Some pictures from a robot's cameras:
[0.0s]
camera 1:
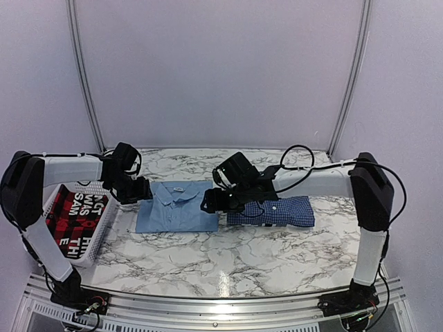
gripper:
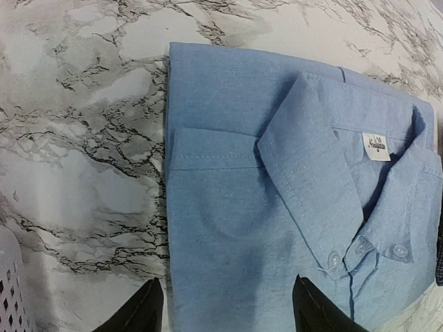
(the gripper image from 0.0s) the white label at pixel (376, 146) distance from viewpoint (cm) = 13.7
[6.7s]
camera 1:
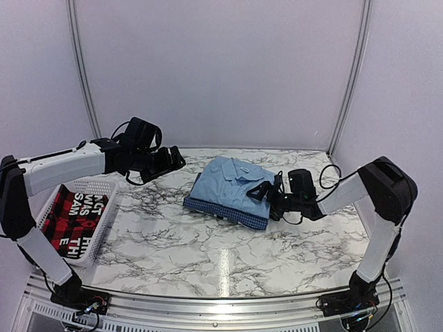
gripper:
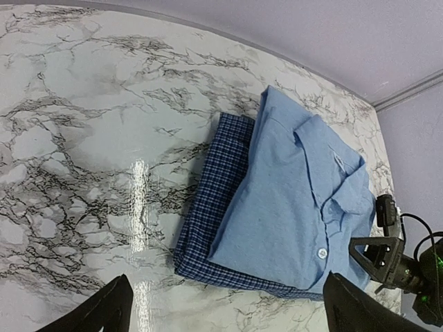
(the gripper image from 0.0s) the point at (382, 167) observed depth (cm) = 14.5
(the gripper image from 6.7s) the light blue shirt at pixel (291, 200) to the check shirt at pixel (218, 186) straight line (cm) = 8.4
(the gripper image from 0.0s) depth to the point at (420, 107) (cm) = 16.9
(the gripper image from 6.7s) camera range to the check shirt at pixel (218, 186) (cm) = 26.6
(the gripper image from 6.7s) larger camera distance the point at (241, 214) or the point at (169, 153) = point at (169, 153)
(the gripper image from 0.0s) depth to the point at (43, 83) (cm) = 11.1
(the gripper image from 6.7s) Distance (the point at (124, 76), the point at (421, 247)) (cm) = 85.0
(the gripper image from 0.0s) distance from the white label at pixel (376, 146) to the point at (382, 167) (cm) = 2.1
